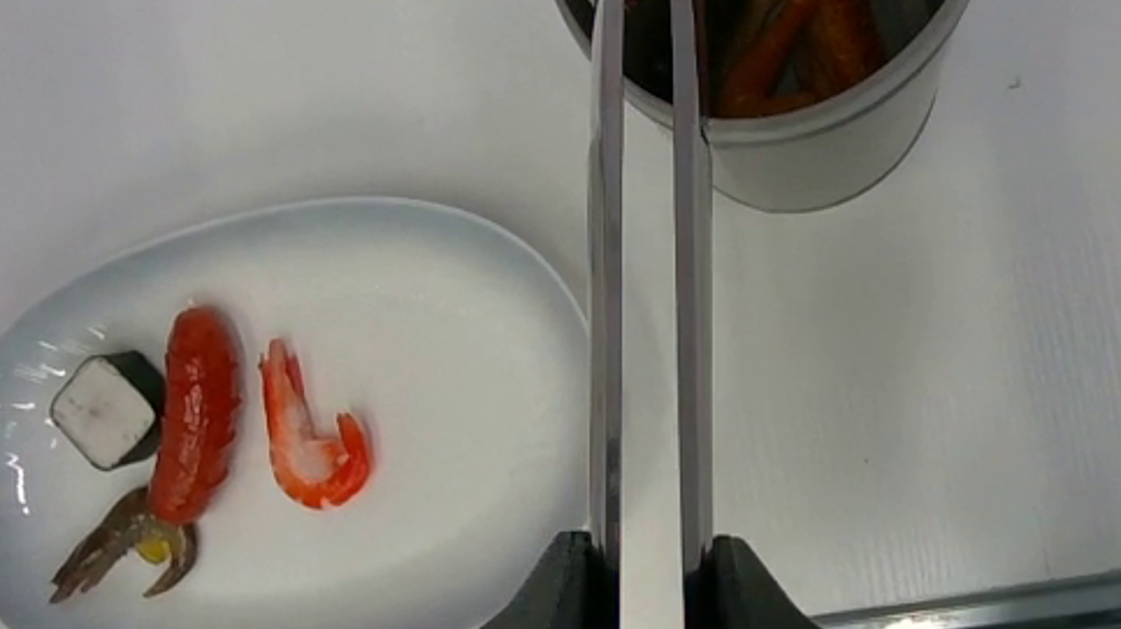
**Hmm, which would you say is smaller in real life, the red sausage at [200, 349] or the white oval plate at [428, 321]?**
the red sausage

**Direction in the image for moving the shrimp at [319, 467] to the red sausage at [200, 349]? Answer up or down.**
up

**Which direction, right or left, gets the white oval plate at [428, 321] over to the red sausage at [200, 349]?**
left

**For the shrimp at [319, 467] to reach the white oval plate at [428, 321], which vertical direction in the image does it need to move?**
up

